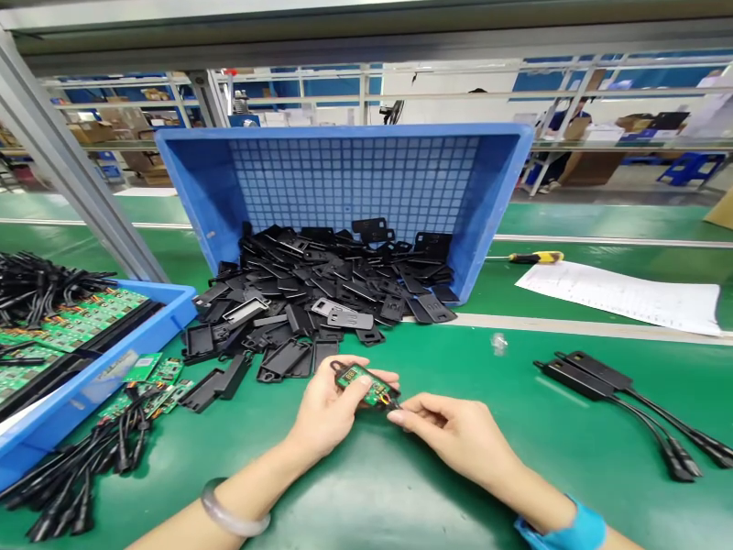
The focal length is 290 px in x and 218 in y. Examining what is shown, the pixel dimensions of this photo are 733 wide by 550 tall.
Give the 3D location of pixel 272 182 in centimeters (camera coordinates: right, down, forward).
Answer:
(-18.9, -24.1, 58.3)

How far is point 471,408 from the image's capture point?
258 mm

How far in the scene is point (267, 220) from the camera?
0.63m

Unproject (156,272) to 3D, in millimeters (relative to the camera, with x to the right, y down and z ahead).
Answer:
(-382, -5, 496)

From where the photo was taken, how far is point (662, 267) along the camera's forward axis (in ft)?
3.64

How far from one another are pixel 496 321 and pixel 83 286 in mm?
683

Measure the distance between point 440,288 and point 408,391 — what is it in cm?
28.7

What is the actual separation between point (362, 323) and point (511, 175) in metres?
0.33

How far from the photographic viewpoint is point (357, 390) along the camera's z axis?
0.922 ft

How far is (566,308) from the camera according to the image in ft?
1.86

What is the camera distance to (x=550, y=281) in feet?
2.16

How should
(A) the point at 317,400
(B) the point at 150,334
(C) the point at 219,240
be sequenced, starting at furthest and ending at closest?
(C) the point at 219,240 > (B) the point at 150,334 > (A) the point at 317,400

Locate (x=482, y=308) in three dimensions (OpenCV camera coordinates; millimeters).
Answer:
(213, 84, 558)

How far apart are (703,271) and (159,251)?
1.68 meters

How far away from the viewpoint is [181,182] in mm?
425

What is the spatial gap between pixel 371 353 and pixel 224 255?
375 mm

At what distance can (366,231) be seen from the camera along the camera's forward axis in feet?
2.09

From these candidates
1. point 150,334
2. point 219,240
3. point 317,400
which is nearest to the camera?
point 317,400

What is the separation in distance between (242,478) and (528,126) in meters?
0.55

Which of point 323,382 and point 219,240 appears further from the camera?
point 219,240

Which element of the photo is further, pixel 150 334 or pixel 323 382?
pixel 150 334

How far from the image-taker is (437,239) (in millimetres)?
638
